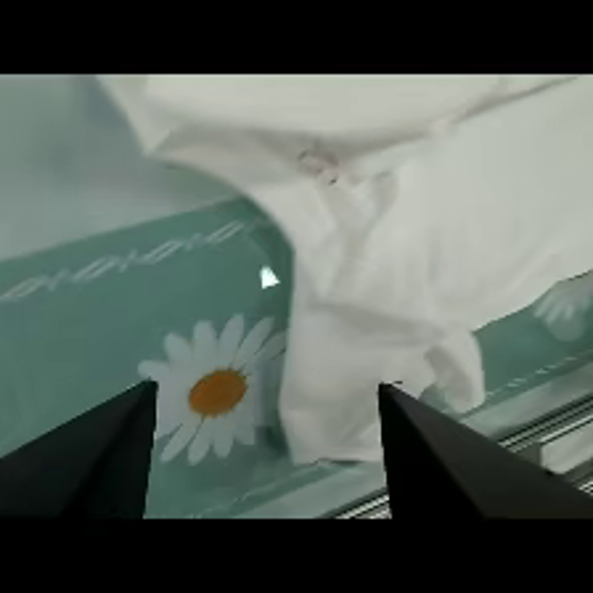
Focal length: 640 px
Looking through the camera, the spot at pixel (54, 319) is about 30.7 centimetres away.
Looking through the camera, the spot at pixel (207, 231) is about 31.9 centimetres away.
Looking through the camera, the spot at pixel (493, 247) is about 42.6 centimetres away.
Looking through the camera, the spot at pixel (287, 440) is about 44.4 centimetres away.
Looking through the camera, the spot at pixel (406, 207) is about 37.4 centimetres away.
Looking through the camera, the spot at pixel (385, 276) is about 38.8 centimetres away.
